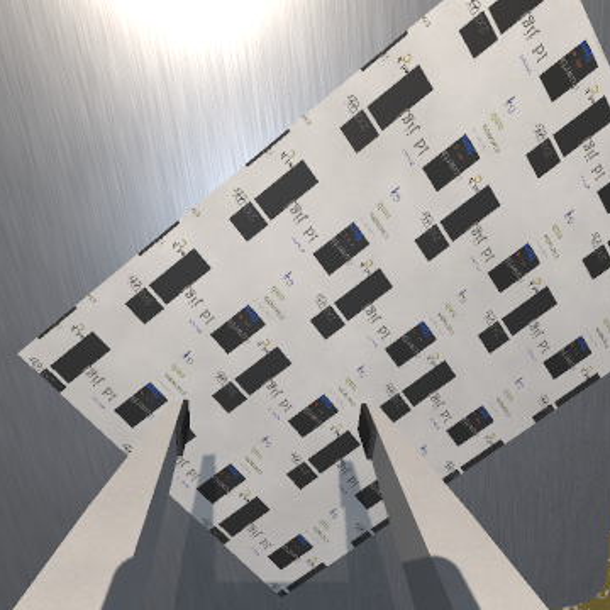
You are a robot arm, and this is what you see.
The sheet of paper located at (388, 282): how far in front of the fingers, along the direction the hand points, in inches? Still 2.9 inches.
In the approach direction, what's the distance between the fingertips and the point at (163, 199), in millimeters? Roughly 71 millimeters.
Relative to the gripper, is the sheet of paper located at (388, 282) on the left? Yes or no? no
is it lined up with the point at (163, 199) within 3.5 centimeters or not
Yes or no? no
